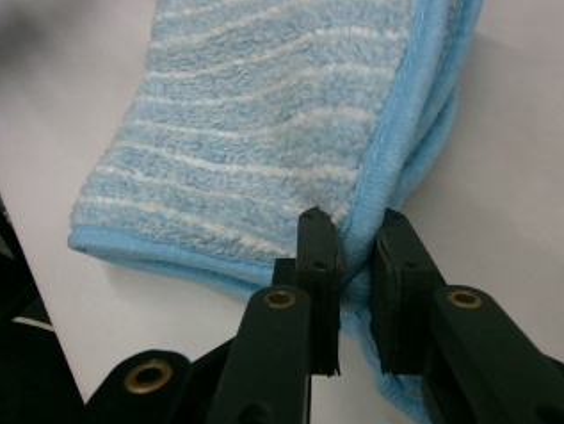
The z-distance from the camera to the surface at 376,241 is 87mm.
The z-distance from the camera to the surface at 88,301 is 172mm.
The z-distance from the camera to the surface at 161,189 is 147mm.
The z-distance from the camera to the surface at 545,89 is 132mm.
